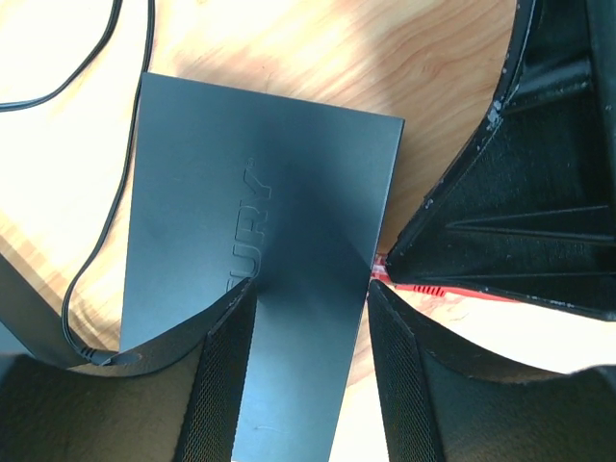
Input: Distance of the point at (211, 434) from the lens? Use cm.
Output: 8.5 cm.
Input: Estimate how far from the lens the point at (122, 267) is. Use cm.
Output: 18.1 cm.
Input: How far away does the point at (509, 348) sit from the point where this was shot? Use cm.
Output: 17.3 cm.
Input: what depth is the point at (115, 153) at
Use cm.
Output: 17.0 cm.
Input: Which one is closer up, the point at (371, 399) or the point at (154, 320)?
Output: The point at (154, 320).
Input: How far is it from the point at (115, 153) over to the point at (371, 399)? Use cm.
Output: 16.8 cm.
